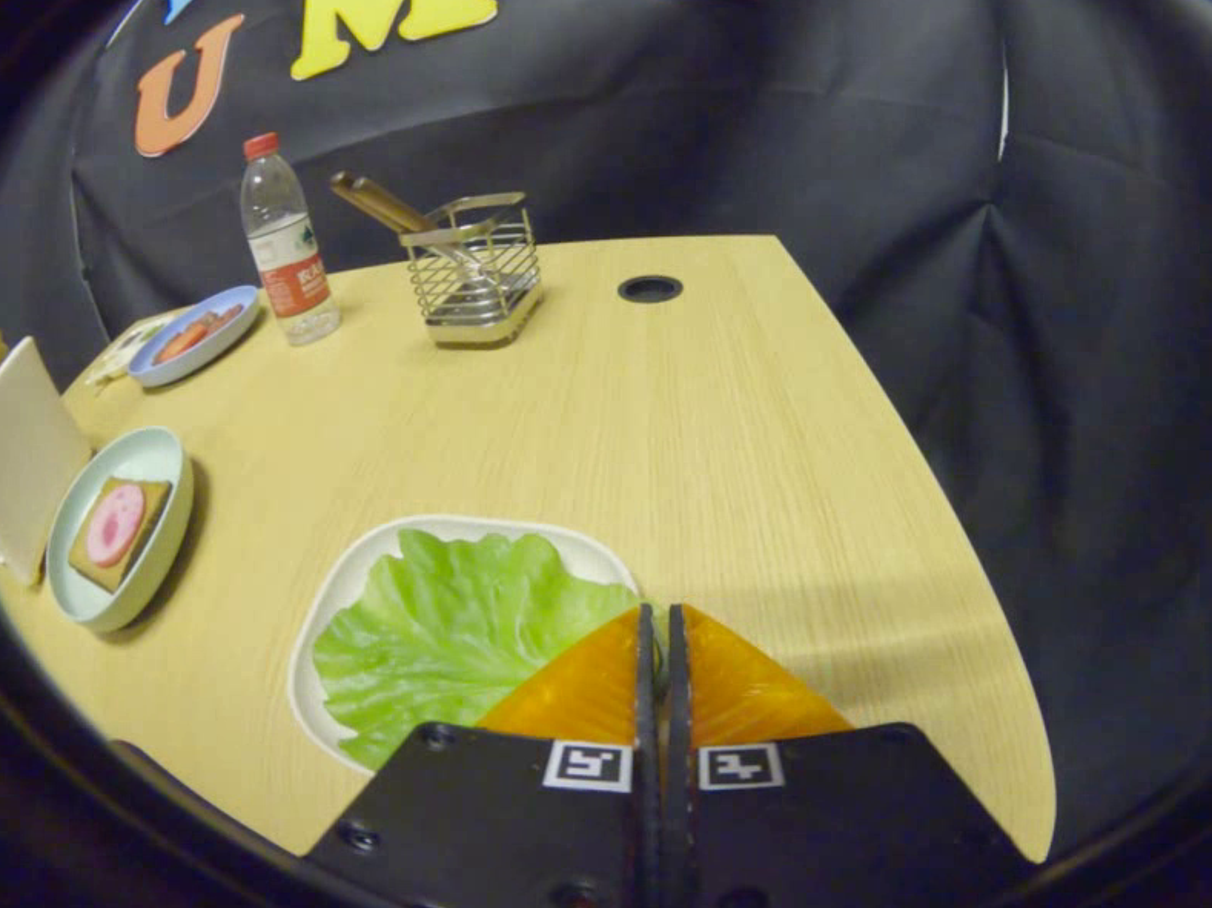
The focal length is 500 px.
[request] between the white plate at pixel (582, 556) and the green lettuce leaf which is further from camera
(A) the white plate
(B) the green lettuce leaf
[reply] A
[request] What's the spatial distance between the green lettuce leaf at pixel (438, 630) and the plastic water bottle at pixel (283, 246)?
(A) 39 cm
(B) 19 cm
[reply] A
